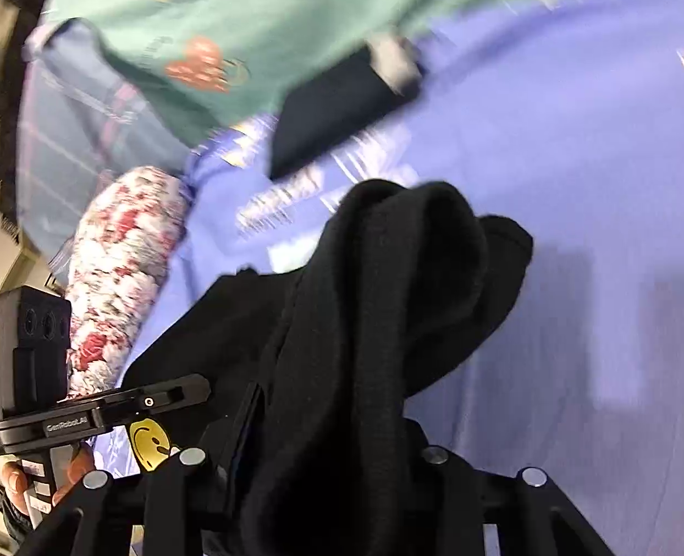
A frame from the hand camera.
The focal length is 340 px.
The distance between the lens and the floral pillow seen at (x=121, y=267) is 22.9 inches.
The spot at (x=457, y=467) lies at roughly 2.7 inches from the camera.
Measured point to point, the spot at (x=543, y=222) and the floral pillow seen at (x=121, y=267) are 27.4 inches apart.
